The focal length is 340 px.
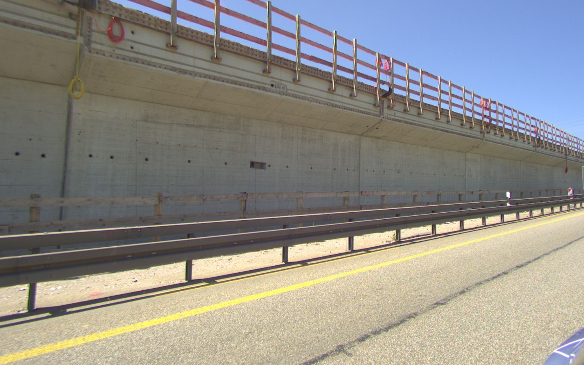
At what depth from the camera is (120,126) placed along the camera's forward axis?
809 centimetres

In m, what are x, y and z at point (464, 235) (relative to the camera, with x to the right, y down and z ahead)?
(5.05, 1.49, 10.17)

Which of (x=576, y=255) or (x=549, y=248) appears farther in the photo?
(x=549, y=248)

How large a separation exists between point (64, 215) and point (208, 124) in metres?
4.05

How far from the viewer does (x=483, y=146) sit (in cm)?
2080

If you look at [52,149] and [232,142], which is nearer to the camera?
[52,149]

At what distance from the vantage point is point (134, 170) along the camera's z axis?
8.29 meters

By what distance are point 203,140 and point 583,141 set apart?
4254 cm

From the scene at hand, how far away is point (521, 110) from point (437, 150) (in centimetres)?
996

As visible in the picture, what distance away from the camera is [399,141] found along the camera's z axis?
15846 millimetres

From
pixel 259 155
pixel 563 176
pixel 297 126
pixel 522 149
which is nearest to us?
pixel 259 155

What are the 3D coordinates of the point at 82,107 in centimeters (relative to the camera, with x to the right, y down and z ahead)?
(-465, -160, 759)

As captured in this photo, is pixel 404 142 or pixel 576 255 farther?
pixel 404 142

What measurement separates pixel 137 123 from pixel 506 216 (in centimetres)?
1654

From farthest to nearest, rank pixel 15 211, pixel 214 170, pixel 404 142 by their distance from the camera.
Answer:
pixel 404 142, pixel 214 170, pixel 15 211

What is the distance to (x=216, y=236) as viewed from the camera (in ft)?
26.6

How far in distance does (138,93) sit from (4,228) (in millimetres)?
3926

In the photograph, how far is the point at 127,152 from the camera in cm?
818

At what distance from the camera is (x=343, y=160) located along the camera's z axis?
523 inches

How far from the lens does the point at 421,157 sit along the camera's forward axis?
1702 centimetres

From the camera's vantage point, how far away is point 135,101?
8325mm

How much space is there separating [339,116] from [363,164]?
2722 millimetres

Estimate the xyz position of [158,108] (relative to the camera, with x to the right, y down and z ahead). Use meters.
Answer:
(-3.37, -1.81, 8.68)
